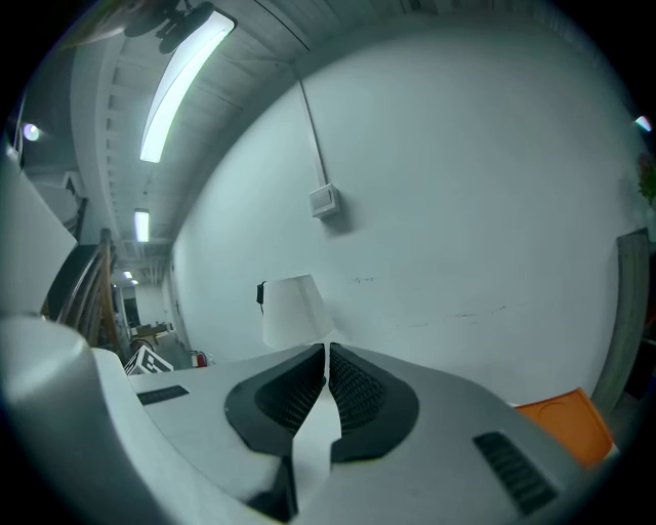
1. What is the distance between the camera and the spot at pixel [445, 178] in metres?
~0.322 m
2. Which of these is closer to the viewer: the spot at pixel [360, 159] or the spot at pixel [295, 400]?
The spot at pixel [295, 400]
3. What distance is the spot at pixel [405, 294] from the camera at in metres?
~0.395 m
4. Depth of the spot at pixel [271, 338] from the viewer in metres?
~0.367 m
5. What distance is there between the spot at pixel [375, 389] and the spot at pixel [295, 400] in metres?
~0.049 m
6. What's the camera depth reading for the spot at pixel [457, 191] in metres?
~0.311 m
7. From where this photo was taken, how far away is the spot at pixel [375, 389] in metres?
~0.062 m
